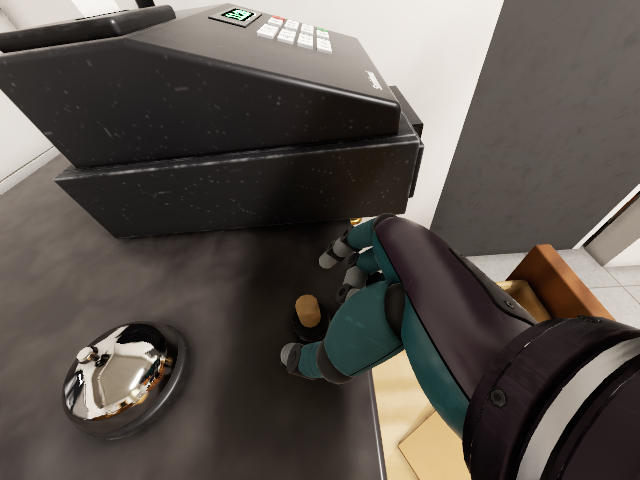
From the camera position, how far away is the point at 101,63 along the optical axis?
0.194 meters

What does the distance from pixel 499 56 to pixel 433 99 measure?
239 mm

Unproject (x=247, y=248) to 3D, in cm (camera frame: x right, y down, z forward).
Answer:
(-8.9, 1.0, 29.8)

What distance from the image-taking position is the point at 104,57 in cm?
19.1

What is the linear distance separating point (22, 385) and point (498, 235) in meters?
1.492

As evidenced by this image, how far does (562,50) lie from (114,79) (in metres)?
0.998

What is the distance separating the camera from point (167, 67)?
197 mm

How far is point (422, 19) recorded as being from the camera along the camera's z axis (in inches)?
19.84

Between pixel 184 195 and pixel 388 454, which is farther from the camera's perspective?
pixel 388 454

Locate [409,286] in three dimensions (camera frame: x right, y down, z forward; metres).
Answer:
(0.034, 0.017, 0.091)

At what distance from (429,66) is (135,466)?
788 mm

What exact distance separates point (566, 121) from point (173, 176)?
112.8cm

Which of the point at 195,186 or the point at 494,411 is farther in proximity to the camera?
the point at 195,186

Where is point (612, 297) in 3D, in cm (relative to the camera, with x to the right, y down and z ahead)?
(129.8, 25.5, 107.5)

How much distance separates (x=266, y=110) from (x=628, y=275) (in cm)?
177.4

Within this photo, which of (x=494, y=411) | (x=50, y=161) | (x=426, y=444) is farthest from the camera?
(x=50, y=161)

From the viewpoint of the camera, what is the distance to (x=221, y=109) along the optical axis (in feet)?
0.724

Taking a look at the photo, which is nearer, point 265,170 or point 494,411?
point 494,411

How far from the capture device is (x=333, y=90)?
21.2 cm

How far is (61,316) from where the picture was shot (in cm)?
26.0

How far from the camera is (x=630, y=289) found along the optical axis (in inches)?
42.94

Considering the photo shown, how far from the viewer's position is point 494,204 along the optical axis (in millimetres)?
1032

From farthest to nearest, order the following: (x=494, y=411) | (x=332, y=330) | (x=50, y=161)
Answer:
1. (x=50, y=161)
2. (x=332, y=330)
3. (x=494, y=411)
